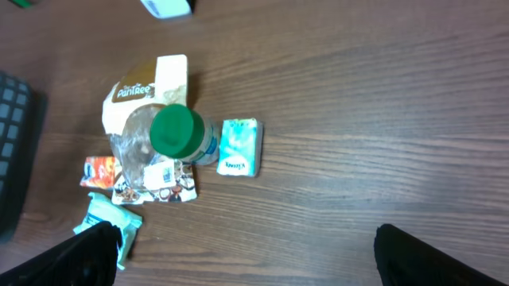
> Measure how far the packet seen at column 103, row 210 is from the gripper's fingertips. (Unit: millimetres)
392
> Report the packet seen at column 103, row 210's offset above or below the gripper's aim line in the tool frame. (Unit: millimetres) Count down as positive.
194
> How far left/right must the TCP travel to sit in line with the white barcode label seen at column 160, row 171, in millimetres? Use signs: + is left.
135
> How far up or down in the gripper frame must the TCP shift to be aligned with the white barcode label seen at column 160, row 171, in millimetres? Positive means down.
124
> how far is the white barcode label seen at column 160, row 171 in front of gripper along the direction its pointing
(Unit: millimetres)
249
